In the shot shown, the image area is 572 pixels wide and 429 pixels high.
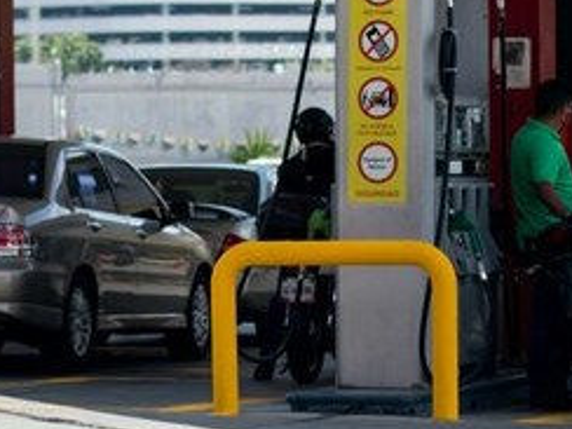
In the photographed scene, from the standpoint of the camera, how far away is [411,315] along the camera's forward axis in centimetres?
1567

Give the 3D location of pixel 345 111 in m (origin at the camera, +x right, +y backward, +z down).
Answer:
(0.31, -15.75, -0.54)

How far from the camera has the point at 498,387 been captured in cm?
1633

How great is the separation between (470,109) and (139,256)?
4.23m

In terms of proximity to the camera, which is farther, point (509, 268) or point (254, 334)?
point (254, 334)

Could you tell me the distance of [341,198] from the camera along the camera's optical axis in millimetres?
15733

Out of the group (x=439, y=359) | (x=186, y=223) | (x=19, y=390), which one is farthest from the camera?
(x=186, y=223)

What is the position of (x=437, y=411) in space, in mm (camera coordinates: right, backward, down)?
(753, -15149, 981)

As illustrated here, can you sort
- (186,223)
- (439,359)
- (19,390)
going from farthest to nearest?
(186,223), (19,390), (439,359)

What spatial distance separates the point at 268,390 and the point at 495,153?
2018 mm

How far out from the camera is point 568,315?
1611cm

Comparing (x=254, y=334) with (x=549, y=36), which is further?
(x=254, y=334)

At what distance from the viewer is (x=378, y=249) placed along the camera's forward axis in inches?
583

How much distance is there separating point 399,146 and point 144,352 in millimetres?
7098

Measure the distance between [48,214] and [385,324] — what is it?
3991 mm

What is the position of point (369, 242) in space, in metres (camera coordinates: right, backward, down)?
(0.41, -14.89, 0.14)

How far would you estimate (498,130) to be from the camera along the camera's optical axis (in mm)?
18275

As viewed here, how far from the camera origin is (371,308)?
51.6 feet

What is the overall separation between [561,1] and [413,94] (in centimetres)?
409

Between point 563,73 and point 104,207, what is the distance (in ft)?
10.4

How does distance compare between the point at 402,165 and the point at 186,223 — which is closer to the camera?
the point at 402,165

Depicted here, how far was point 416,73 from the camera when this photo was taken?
51.7ft

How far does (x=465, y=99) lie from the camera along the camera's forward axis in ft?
55.3
